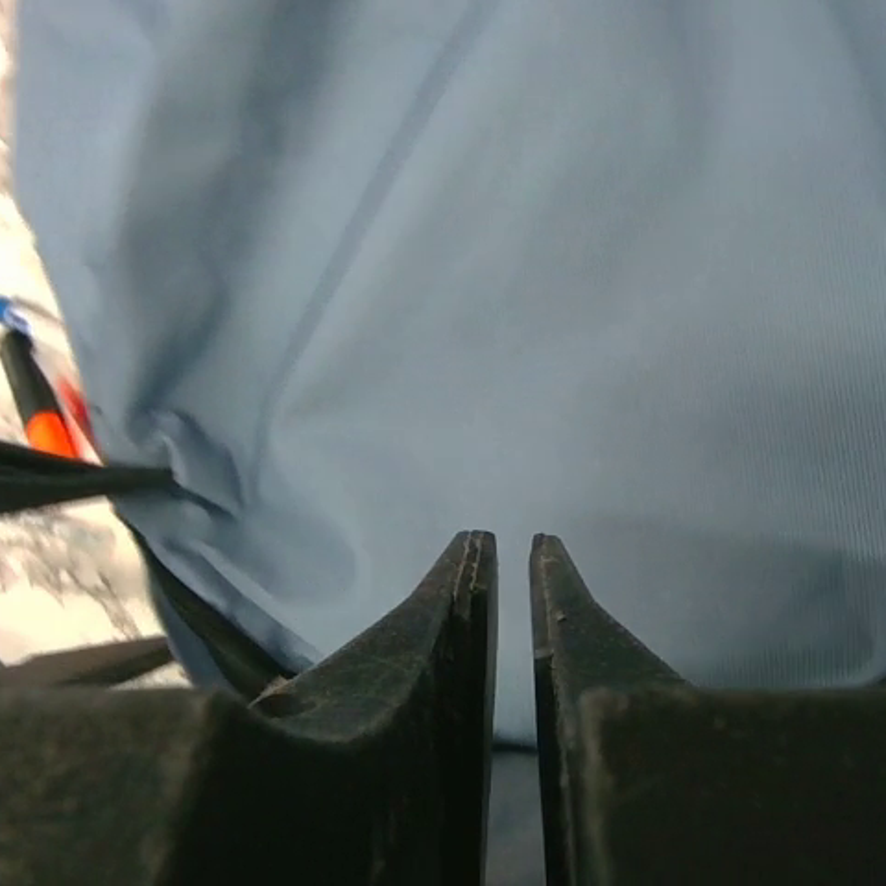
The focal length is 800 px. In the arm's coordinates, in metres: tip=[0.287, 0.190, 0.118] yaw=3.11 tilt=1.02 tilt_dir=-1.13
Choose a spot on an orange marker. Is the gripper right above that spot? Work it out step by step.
Orange marker: at (39, 410)
Where the gripper would land: (666, 522)
Gap right in the picture: about -0.421 m
Gap up in the picture: about 0.040 m
Picture right, in the arm's axes = (cos(yaw), sin(yaw)) = (cos(3.11), sin(3.11)) = (-1.000, 0.032)
Picture up, in the arm's axes = (-sin(yaw), cos(yaw)) = (-0.032, -1.000)
Move = gap right * picture right + gap up * picture up = -0.421 * (-1.000, 0.032) + 0.040 * (-0.032, -1.000) = (0.420, -0.053) m
New position = tip + move = (0.287, 0.190) + (0.420, -0.053) = (0.707, 0.137) m
Distance to move = sqrt(0.420^2 + (-0.053)^2) = 0.423 m
Lined up (within 0.02 m)? 0.423 >= 0.02, so no
